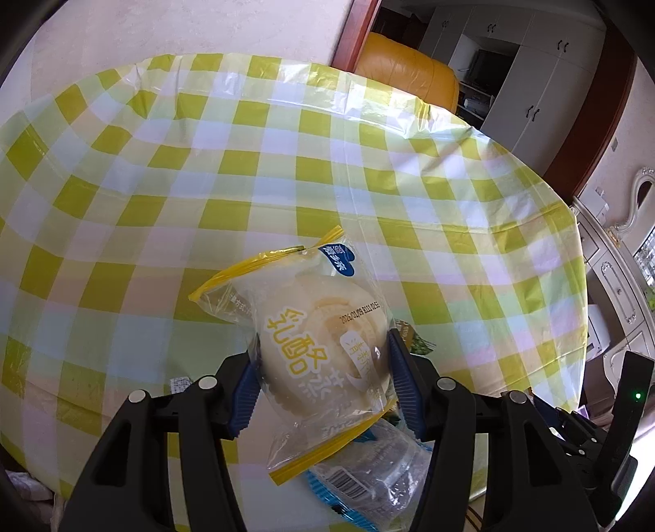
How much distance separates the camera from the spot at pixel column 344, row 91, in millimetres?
390 mm.
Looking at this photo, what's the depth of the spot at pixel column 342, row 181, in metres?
0.367 m.
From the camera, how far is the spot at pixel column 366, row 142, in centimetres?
42.0 cm.
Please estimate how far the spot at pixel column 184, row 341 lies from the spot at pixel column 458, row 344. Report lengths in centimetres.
26.8 cm.
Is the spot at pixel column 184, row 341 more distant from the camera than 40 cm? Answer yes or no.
No.
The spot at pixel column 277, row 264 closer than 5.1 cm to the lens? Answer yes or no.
No.
